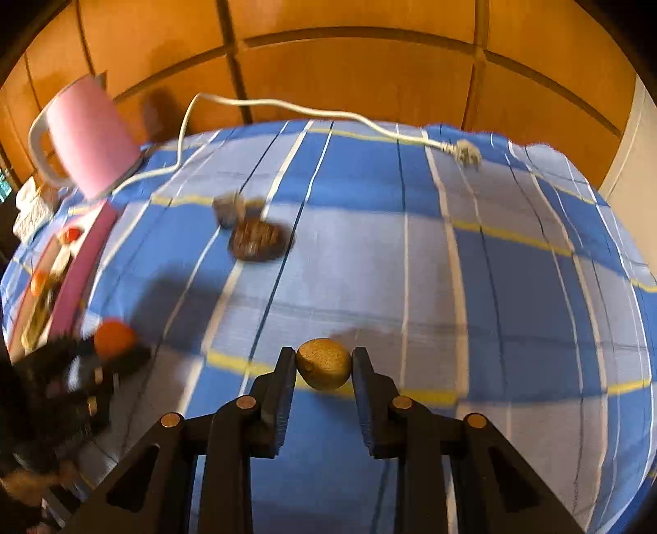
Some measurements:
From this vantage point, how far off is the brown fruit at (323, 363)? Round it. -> 11 centimeters
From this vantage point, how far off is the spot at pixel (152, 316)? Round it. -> 17 centimeters
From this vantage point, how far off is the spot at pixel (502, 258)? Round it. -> 18 centimeters
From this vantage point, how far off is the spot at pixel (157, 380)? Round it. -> 14 centimeters
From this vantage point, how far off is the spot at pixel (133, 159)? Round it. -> 31 centimeters
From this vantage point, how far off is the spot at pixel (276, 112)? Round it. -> 36 centimeters
